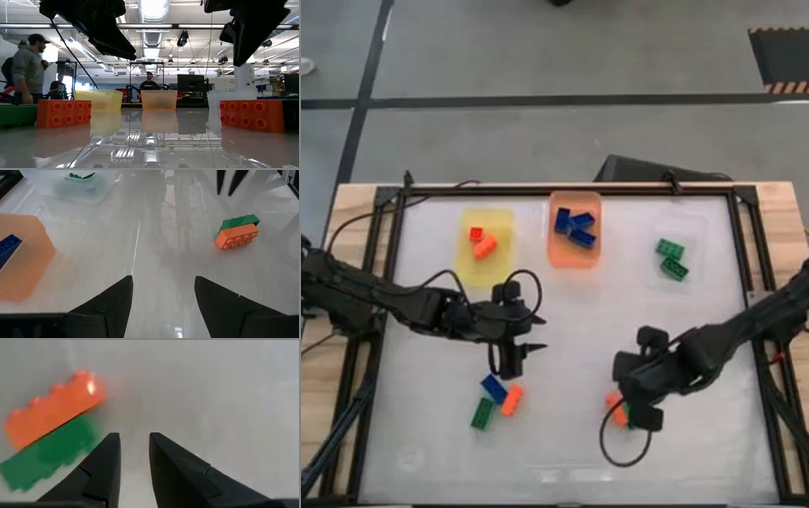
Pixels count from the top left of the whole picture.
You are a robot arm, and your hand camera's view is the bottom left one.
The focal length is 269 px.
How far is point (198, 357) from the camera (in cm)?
19.7
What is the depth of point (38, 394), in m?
0.201
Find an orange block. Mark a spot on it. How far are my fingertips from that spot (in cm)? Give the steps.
Where the fingertips would meet: at (140, 446), depth ≈ 10.9 cm
Orange block: at (53, 409), depth ≈ 16.9 cm
Ahead = object depth − fingertip depth = 16.9 − 10.9 = 6.0 cm
Right of the fingertips ≈ -4.9 cm
Down from the fingertips ≈ -1.3 cm
Straight-line distance = √(ahead² + right² + down²) = √(6.0² + (-4.9)² + (-1.3)²) = 7.9 cm
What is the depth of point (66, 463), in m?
0.170
